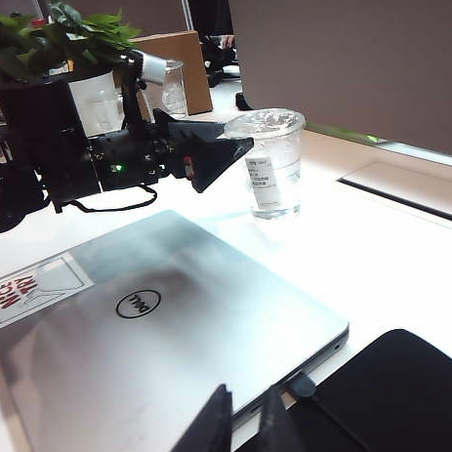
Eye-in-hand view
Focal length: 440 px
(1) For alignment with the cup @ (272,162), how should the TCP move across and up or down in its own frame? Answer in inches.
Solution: left by 0.8in, then down by 4.7in
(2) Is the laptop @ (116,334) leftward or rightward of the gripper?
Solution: left
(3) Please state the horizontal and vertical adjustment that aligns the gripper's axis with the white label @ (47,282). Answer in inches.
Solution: left by 9.7in, then down by 8.0in
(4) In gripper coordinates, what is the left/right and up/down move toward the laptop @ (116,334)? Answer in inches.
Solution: left by 5.6in, then down by 7.5in
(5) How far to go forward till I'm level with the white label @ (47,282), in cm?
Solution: 29.6cm
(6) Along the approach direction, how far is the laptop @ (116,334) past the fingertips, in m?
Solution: 0.211m
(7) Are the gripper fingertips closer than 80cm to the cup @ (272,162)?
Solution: yes
